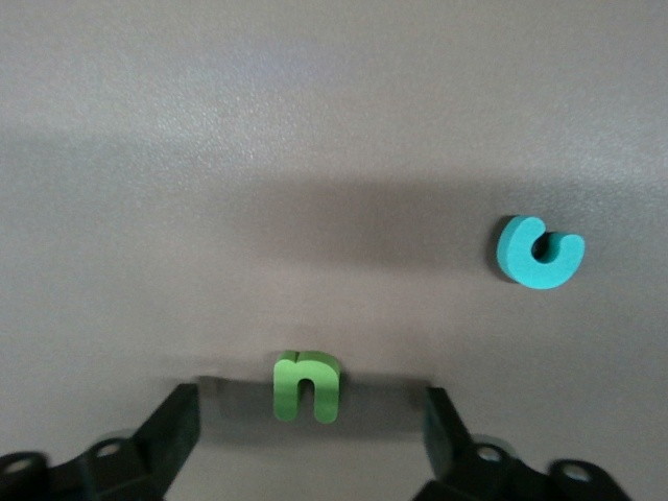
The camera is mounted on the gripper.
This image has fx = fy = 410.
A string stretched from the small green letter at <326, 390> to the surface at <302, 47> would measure 116 mm.
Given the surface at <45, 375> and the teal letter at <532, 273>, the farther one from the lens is the surface at <45, 375>.
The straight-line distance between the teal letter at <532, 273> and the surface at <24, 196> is 175 mm.
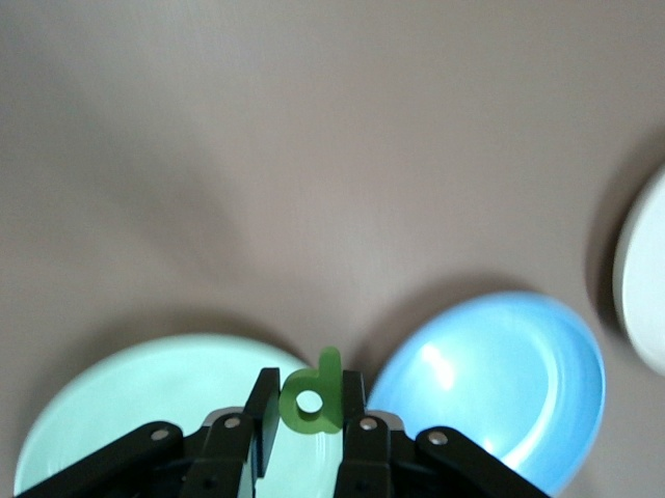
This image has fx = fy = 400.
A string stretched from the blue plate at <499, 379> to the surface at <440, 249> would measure 115 mm.
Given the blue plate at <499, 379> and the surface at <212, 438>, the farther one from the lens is the blue plate at <499, 379>.
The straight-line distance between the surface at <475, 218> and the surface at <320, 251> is 109 mm.
